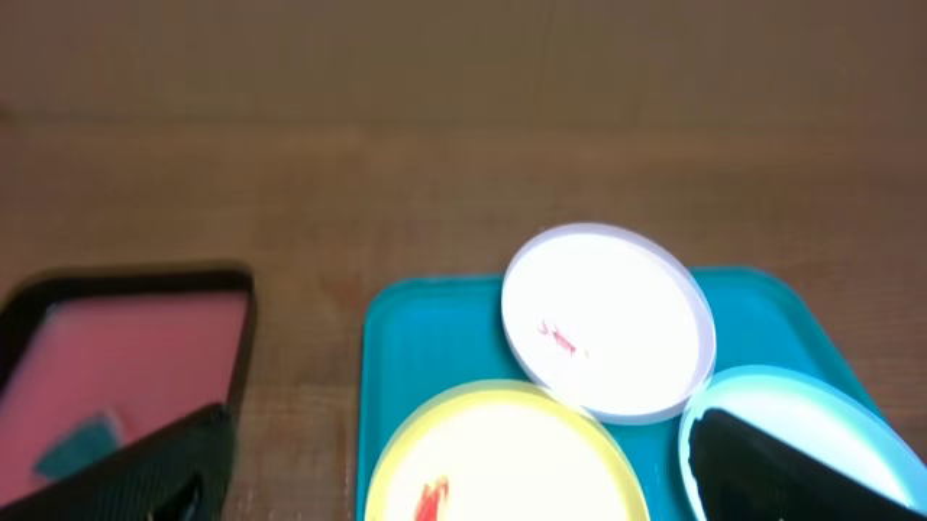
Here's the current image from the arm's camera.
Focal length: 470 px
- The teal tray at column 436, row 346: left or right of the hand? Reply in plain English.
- To center on the teal tray, the arm must translate left.
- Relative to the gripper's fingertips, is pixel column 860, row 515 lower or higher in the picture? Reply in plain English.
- Pixel column 860, row 515 is lower in the picture.
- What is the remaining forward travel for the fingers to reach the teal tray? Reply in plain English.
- The fingertips would come level with the teal tray after a forward move of 26.0 centimetres.
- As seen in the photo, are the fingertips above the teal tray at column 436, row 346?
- No.
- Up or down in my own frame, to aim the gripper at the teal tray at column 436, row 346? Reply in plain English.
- For pointing at the teal tray at column 436, row 346, the required vertical shift in the gripper frame is down.
